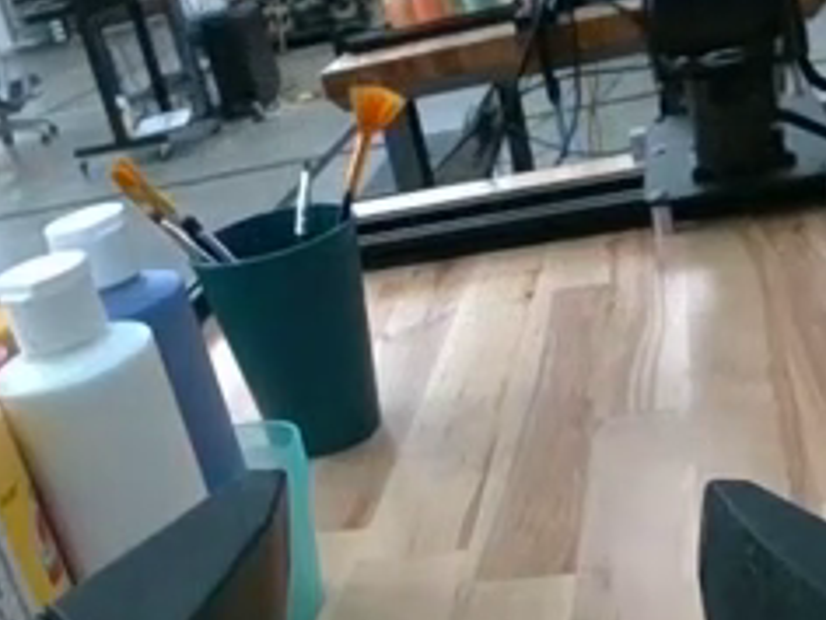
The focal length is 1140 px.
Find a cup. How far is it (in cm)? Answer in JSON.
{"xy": [302, 331], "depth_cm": 47.9}
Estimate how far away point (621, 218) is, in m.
0.65
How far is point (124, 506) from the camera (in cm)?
31.0
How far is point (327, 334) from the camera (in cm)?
48.2
